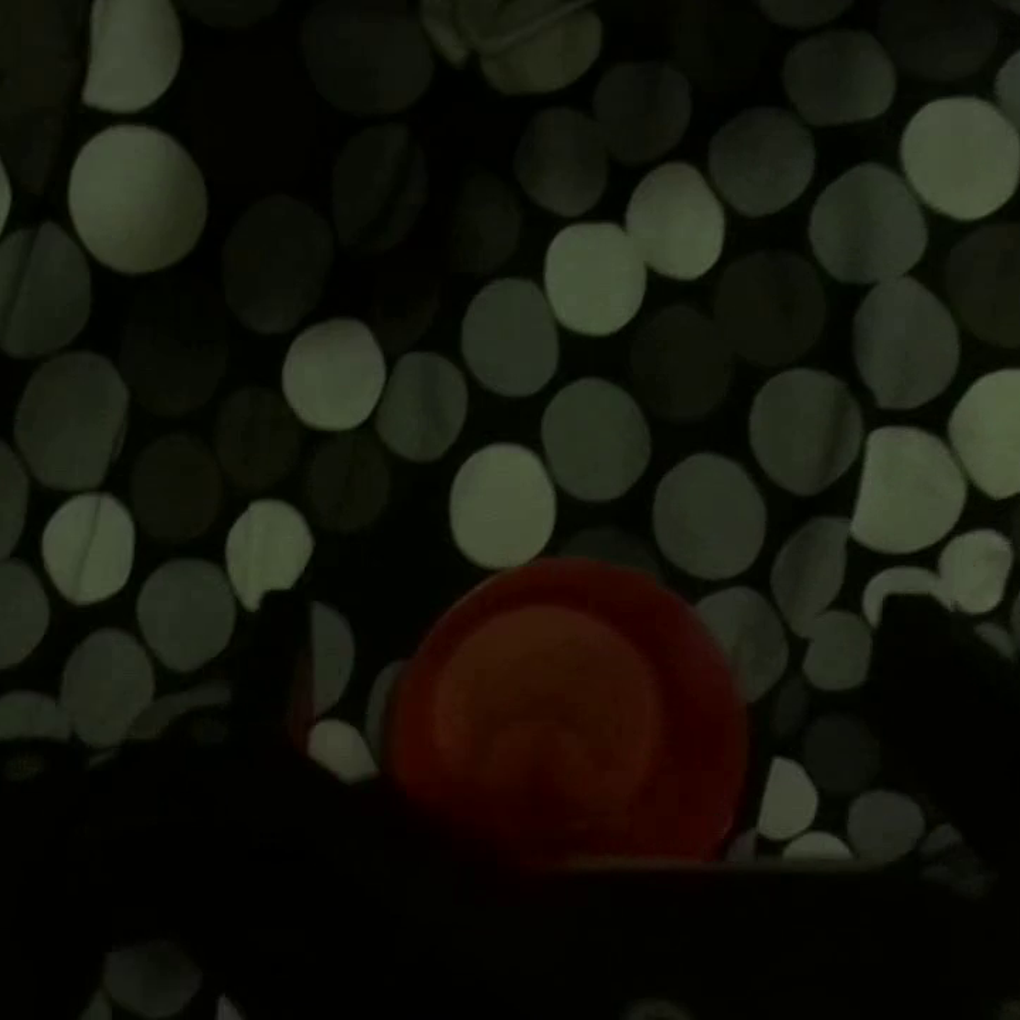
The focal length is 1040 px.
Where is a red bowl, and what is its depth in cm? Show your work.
Position in the image: (554, 710)
Opposite edges: (387, 714), (745, 714)
Size in the image = 745 − 387 = 358 px
Physical size ≈ 12.7 cm
Depth = focal length × physical size ÷ size in the image = 1040 × 12.7 ÷ 358 = 36.9 cm
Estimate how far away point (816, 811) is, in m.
0.382
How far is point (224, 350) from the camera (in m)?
0.401
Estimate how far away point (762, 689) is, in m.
0.379
